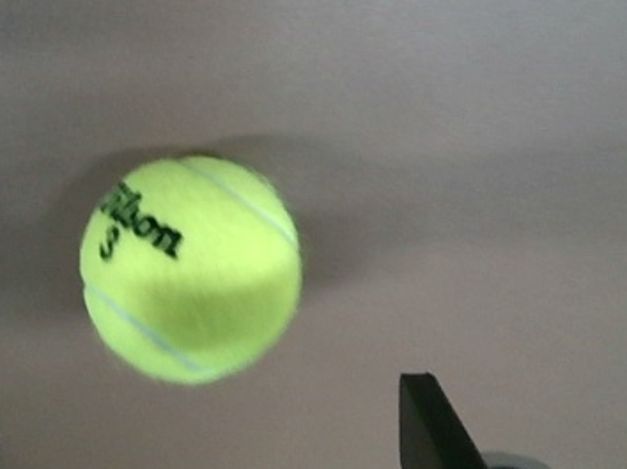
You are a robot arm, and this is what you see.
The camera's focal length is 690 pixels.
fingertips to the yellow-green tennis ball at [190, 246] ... 4 cm
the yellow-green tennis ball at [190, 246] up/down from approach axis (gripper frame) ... up by 3 cm
